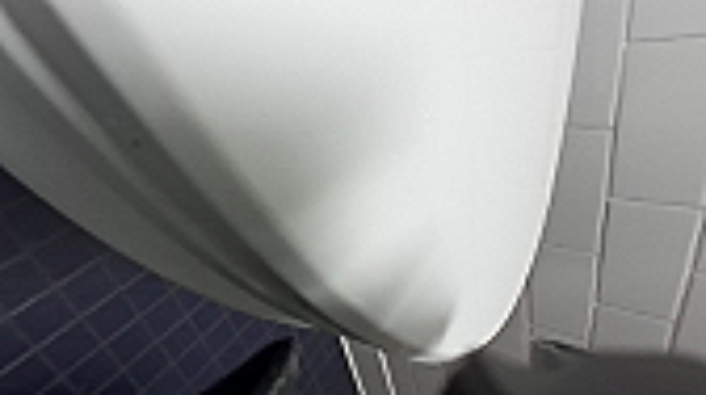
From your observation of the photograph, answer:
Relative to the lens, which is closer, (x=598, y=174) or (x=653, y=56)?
(x=653, y=56)

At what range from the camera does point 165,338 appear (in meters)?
0.569

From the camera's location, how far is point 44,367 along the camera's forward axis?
44.9 cm

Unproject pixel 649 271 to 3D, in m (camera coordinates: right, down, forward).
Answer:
(0.355, 0.075, 0.440)

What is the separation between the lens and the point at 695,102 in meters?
0.341

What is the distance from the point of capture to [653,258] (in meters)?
0.431

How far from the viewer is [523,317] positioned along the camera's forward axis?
22.97 inches

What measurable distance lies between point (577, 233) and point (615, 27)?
23.6 cm

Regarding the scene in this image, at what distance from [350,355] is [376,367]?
7.4 cm

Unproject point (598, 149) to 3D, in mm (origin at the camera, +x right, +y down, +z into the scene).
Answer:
(272, -63, 406)

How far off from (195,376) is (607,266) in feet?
2.056

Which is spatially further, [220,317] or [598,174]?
[220,317]

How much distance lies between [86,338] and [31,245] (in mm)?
138

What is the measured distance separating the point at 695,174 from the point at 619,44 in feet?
0.491

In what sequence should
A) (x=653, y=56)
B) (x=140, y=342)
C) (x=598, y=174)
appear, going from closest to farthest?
(x=653, y=56)
(x=598, y=174)
(x=140, y=342)

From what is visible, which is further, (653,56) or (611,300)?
(611,300)

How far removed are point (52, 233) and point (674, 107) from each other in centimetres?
67.2

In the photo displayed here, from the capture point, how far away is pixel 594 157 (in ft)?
1.353

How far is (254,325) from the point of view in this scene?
2.311ft

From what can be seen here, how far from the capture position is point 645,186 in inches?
15.69

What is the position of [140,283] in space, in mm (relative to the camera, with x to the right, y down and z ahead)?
(-292, 107, 530)

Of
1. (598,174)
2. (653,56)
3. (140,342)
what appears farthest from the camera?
(140,342)

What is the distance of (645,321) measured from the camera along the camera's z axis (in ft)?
1.562
